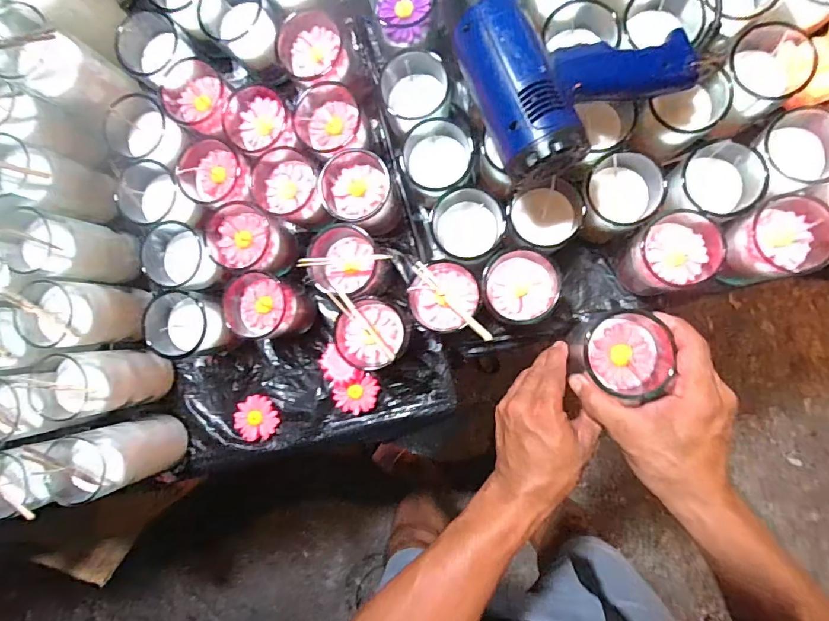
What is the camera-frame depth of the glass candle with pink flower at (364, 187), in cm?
49.2
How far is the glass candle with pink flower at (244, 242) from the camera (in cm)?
51.2
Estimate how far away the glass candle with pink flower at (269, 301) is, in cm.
50.2
